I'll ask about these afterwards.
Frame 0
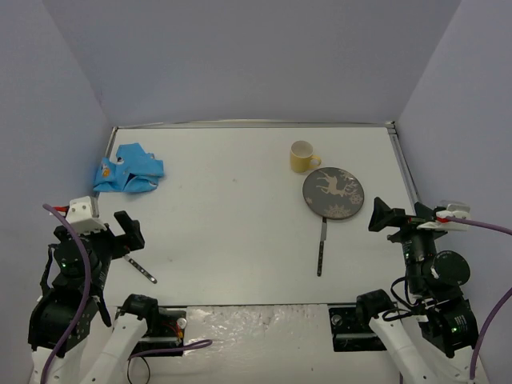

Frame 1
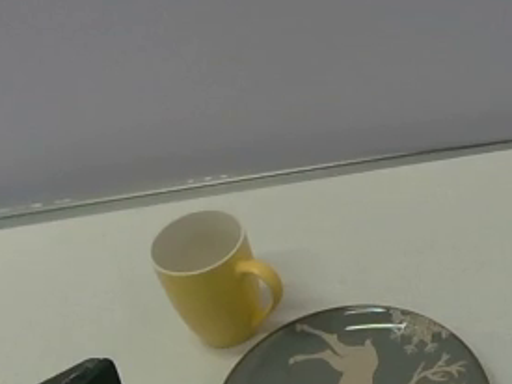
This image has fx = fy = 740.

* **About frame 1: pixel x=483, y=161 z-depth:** 75.9 centimeters
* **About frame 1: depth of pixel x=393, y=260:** 67.2 centimeters
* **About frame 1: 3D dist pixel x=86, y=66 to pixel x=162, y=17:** 9.5 centimeters
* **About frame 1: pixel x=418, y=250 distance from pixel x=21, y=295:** 39.6 centimeters
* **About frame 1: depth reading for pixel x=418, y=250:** 67.4 centimeters
